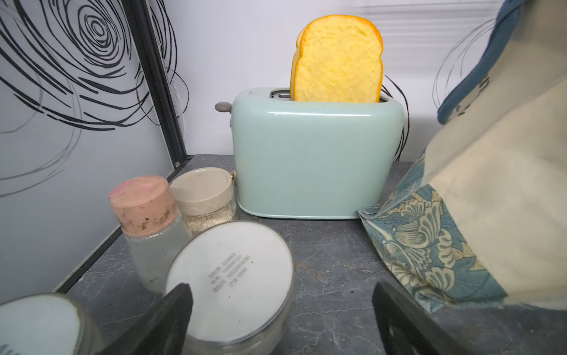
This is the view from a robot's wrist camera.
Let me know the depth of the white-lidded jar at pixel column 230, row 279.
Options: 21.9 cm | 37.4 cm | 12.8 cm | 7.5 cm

12.8 cm

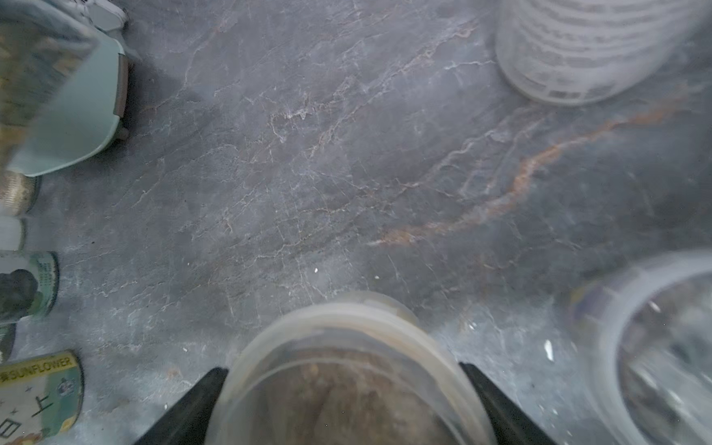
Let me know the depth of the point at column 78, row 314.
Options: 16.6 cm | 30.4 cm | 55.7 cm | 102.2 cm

30.4 cm

